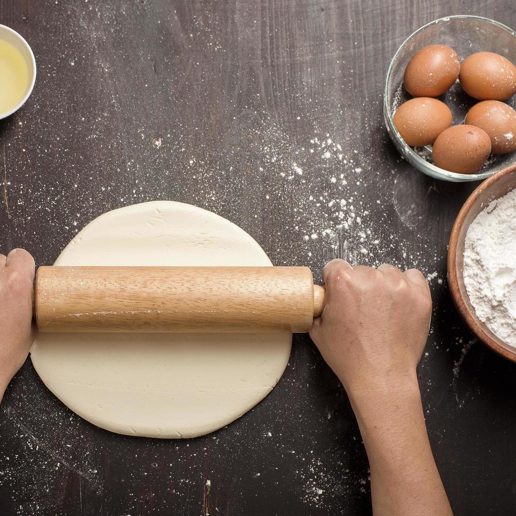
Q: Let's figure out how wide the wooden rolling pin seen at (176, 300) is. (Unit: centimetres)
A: 5.1 centimetres
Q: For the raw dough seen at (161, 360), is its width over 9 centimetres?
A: yes
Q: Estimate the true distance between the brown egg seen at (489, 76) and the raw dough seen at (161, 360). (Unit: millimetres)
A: 381 millimetres
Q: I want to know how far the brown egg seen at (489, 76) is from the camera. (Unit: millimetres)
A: 563 millimetres
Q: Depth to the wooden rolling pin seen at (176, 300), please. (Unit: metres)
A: 0.511 metres
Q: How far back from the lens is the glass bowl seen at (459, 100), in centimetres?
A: 59.7 centimetres
